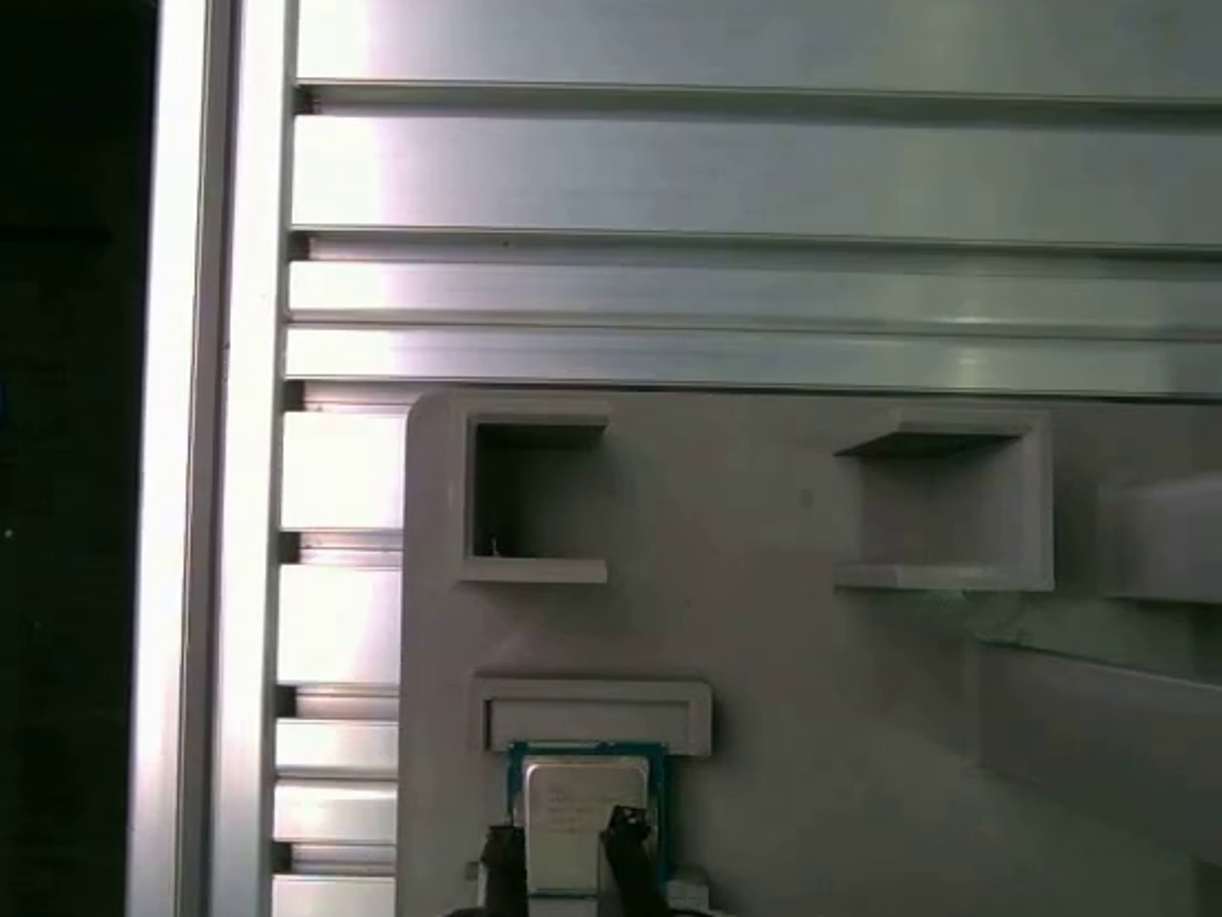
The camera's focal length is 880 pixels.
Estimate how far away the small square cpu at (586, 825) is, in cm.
20.5
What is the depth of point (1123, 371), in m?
0.229
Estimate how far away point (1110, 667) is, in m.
0.172
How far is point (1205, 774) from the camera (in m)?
0.146
